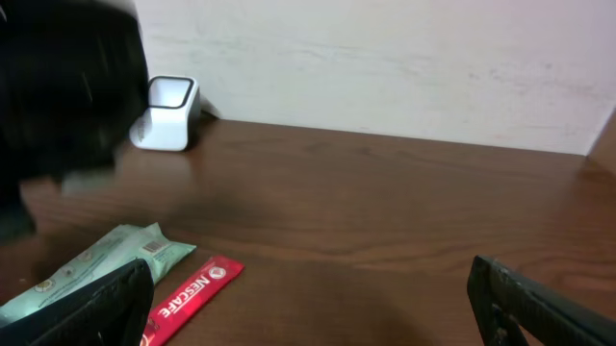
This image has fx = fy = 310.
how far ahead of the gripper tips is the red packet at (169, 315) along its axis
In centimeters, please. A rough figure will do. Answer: 10 centimeters
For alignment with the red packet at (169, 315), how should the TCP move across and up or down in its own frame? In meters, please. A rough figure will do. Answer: 0.11 meters left, 0.14 meters down
